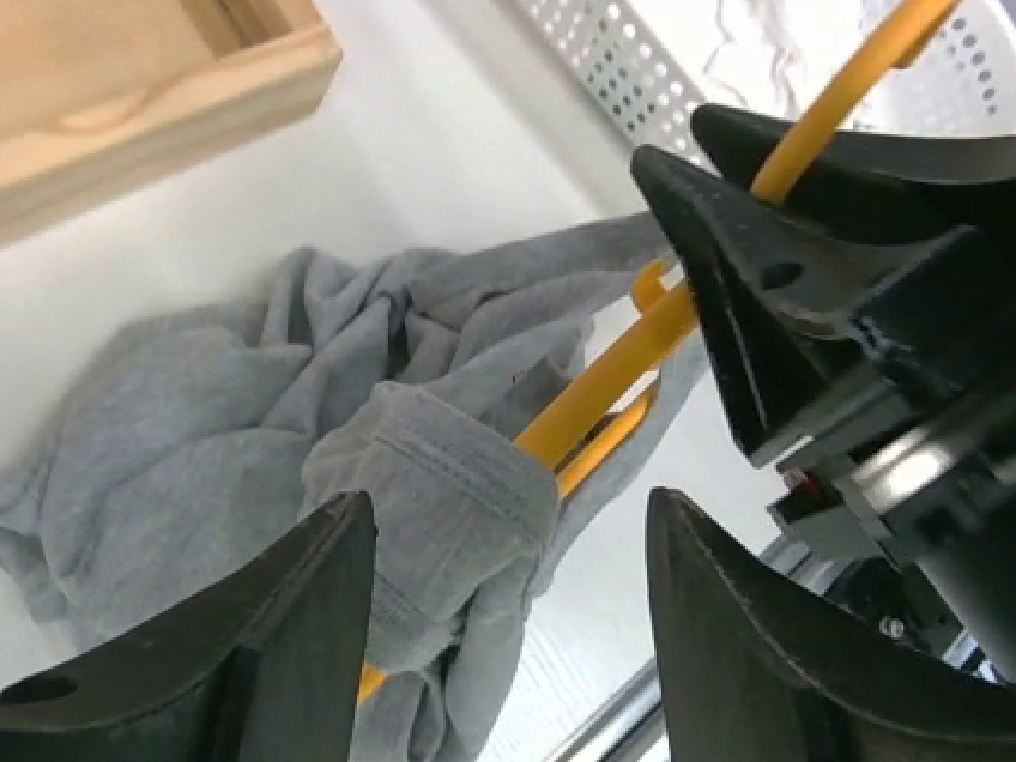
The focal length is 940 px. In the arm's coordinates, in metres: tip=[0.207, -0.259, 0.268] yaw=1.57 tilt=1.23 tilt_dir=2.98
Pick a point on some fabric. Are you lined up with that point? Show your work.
Fabric: at (418, 418)
Going straight down, the gripper lands at: (392, 565)
Gap right in the picture ~ 0.002 m
Gap up in the picture ~ 0.030 m
Picture right, in the arm's axes = (cos(yaw), sin(yaw)) = (cos(1.57), sin(1.57)) = (0.001, 1.000)
Picture up, in the arm's axes = (-sin(yaw), cos(yaw)) = (-1.000, 0.001)
Move = gap right * picture right + gap up * picture up = 0.002 * (0.001, 1.000) + 0.030 * (-1.000, 0.001) = (-0.030, 0.002) m
Goal = tip + move = (0.207, -0.259) + (-0.030, 0.002) = (0.177, -0.257) m
Length of the move = sqrt((-0.030)**2 + 0.002**2) = 0.030 m
Lined up (within 0.02 m)? 0.030 >= 0.02, so no
